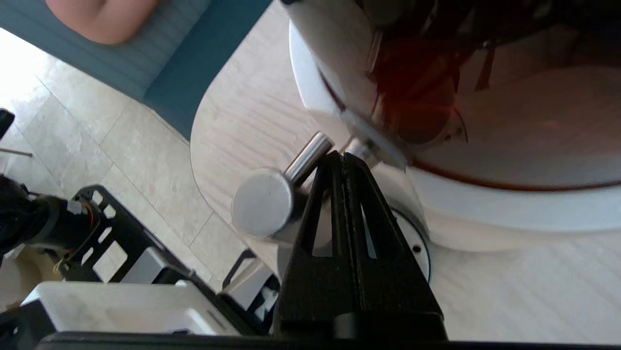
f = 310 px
Along the optical axis, what's the offset from point (x=593, y=326) to point (x=86, y=180)? -> 1.55 meters
At what distance from the camera does point (x=2, y=162) appear? -> 2.17 meters
From the viewpoint of this shot, is point (x=61, y=131) under 4 meters away? (Y/N) -> Y
